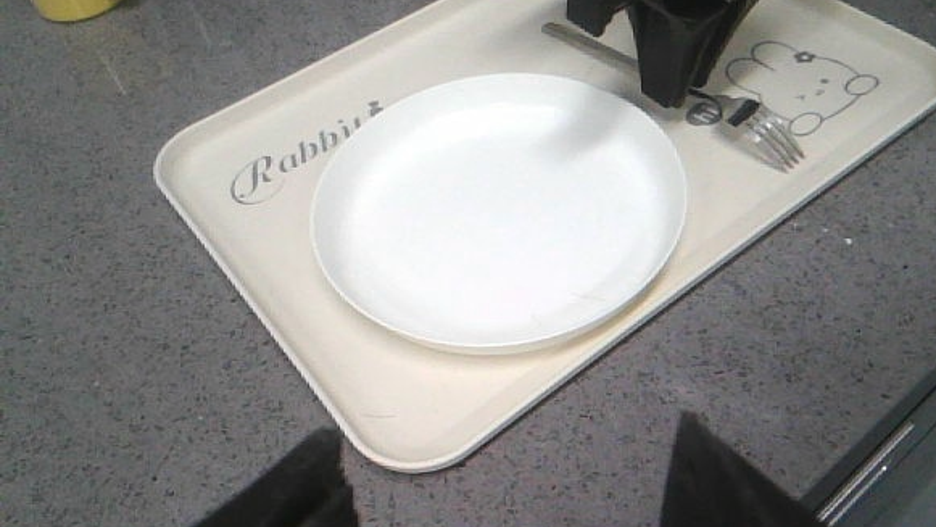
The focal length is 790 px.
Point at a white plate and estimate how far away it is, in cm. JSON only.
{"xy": [503, 208], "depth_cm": 40.0}
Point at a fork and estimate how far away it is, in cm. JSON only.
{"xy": [767, 131], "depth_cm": 41.4}
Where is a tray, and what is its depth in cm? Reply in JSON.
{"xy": [843, 74], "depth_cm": 44.3}
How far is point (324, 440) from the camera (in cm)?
11.0
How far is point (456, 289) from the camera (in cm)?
37.1
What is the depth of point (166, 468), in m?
0.33
